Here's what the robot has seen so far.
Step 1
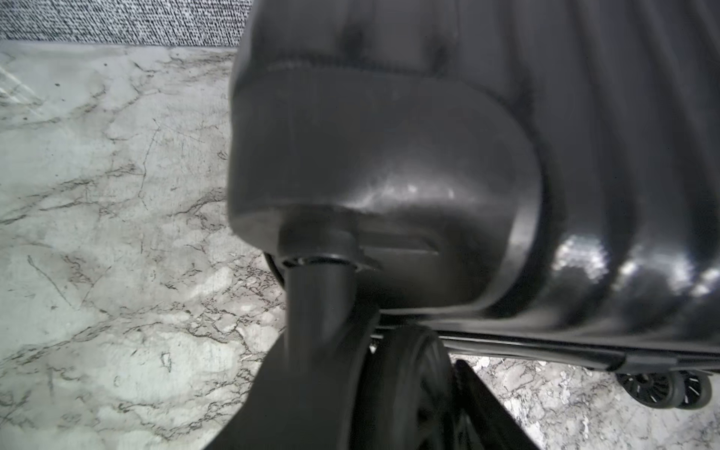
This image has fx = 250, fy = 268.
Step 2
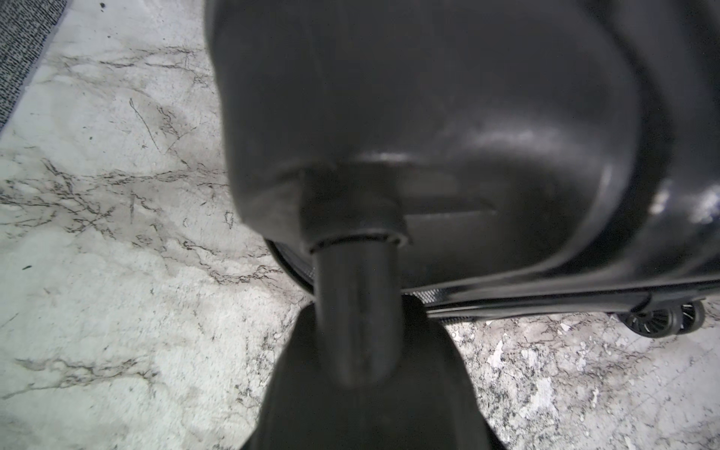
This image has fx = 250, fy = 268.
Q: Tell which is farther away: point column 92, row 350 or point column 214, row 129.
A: point column 214, row 129
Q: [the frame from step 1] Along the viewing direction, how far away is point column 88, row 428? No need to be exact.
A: about 199 millimeters
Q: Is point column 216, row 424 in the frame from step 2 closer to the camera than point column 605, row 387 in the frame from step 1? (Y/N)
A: Y
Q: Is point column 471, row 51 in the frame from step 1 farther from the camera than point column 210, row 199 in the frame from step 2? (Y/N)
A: N
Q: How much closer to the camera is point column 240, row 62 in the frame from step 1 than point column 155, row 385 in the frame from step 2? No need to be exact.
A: 137 millimeters
